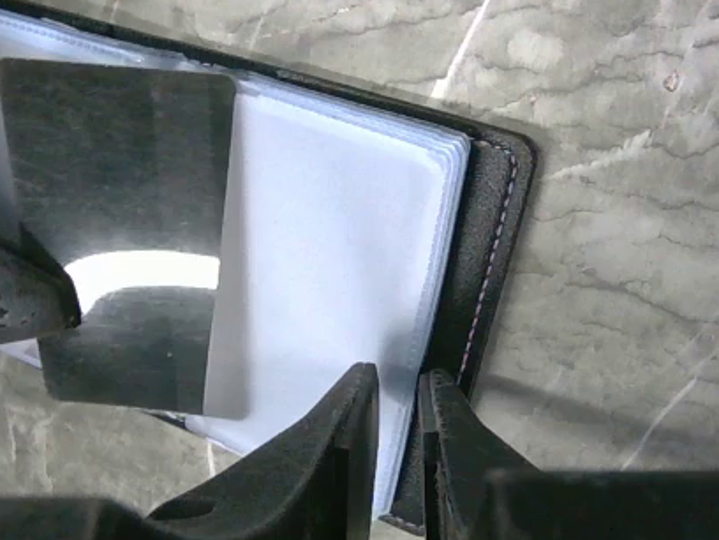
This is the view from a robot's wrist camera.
| depth order the spot at pixel (99,76) vs the spot at pixel (446,60) - farther | the spot at pixel (99,76) |
| depth order the spot at pixel (29,438) vs the spot at pixel (41,195) - farther | the spot at pixel (29,438) |
| depth order the spot at pixel (658,329) vs the spot at pixel (191,124) - farther | the spot at pixel (191,124) |
| direct distance the spot at pixel (99,76)–the spot at pixel (191,124) | 0.023 m |
| the spot at pixel (446,60) ↔ the spot at pixel (295,210) distance | 0.044 m |
| the spot at pixel (295,210) observed depth | 0.150 m |
